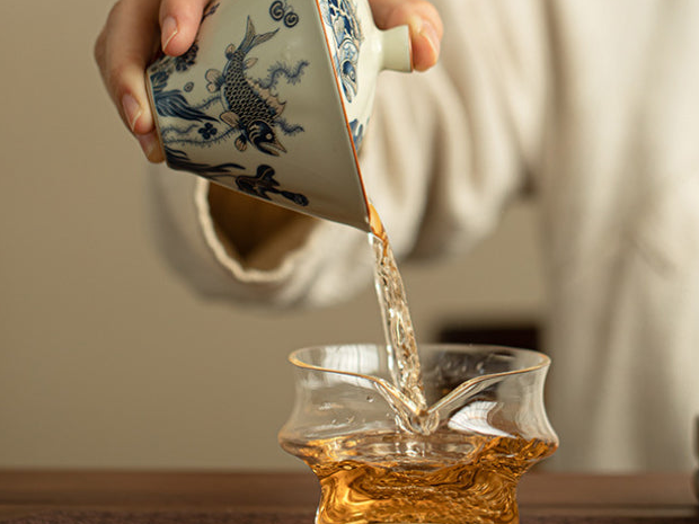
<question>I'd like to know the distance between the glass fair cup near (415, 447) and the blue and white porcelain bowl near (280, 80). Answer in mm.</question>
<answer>122</answer>
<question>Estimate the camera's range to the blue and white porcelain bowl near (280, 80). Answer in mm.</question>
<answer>533</answer>
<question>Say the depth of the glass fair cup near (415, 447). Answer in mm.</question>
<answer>545</answer>
